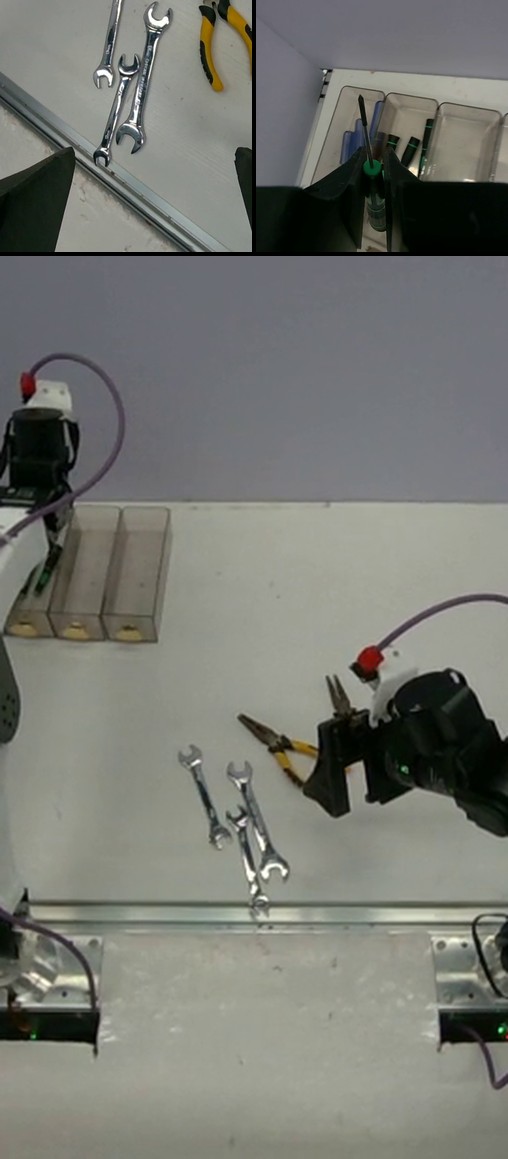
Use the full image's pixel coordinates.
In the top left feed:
Question: If the gripper moves 8 cm in the direction it points, is it still short of the metal rail at 161,203, or not? Yes or no?
Answer: No.

Question: Measure the sideways offset of the metal rail at 161,203 from the jaws. [cm]
Answer: Right by 0.8 cm.

